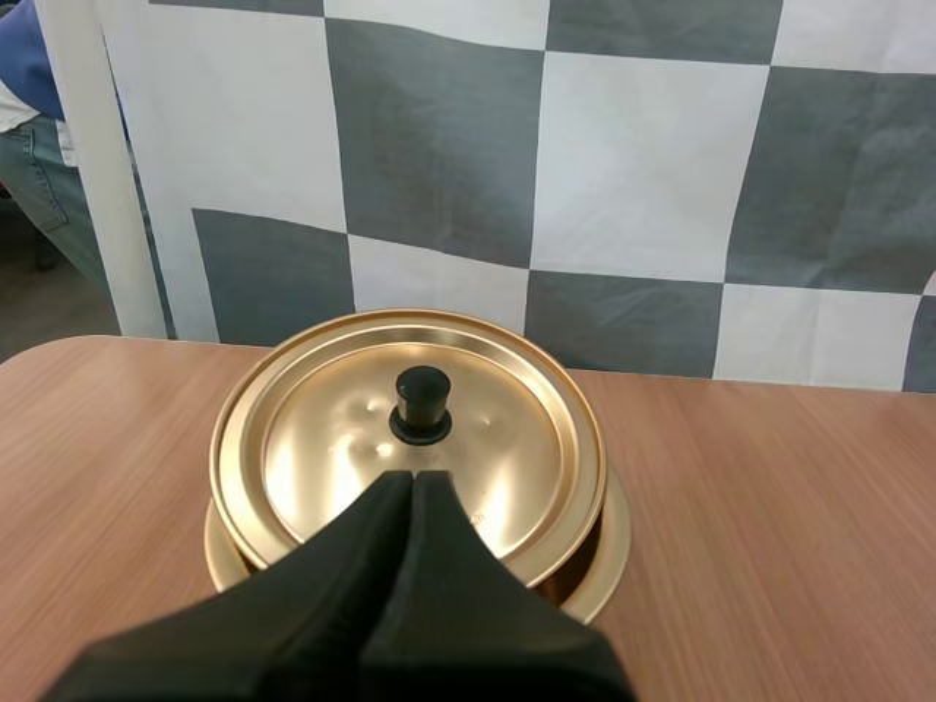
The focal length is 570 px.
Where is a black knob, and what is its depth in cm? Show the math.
Location: (420, 420)
Edges: (421, 366), (421, 445)
Span in pixels = 445 - 366 = 79 px
True span ≈ 3.4 cm
Depth = focal length × true span / span in pixels = 570 × 3.4 / 79 = 24.5 cm
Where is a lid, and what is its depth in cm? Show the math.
Location: (372, 394)
Edges: (215, 429), (603, 457)
Span in pixels = √((603 - 215)² + (457 - 429)²) = 389 px
True span ≈ 16.9 cm
Depth = focal length × true span / span in pixels = 570 × 16.9 / 389 = 24.8 cm
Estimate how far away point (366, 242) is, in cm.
46.9
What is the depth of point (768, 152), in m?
0.415
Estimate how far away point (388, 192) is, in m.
0.444
